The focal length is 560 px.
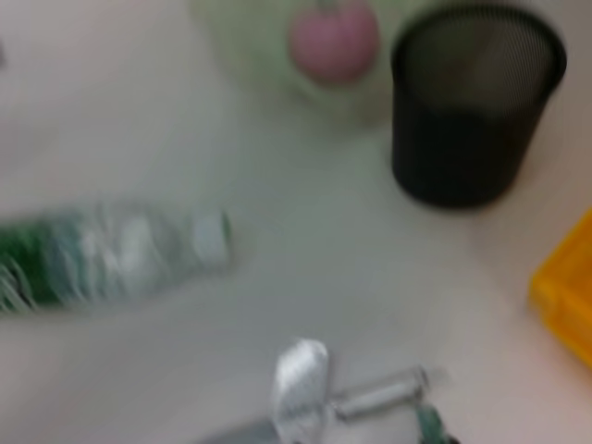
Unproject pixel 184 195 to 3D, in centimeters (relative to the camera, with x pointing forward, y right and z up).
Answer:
(38.4, -8.1, 1.9)

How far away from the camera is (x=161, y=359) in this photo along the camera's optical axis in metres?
0.332

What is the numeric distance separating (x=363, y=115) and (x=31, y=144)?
248 millimetres

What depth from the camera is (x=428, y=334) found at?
0.317 m

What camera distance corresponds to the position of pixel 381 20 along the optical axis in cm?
42.3

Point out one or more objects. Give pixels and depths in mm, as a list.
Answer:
- bottle (102,258): 333 mm

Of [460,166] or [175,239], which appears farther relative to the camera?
[175,239]

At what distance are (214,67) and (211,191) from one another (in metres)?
0.112

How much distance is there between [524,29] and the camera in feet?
0.935

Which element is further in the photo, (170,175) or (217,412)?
(170,175)

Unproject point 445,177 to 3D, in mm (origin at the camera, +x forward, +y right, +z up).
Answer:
(319, 81, 26)

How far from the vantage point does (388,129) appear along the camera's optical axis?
1.266 feet

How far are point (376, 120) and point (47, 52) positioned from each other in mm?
286

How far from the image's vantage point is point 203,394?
1.046 ft

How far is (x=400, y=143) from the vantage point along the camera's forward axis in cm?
31.8

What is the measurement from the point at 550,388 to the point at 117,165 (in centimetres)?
31.2

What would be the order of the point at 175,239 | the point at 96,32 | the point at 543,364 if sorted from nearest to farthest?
1. the point at 543,364
2. the point at 175,239
3. the point at 96,32

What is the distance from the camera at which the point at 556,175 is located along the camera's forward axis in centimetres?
35.2
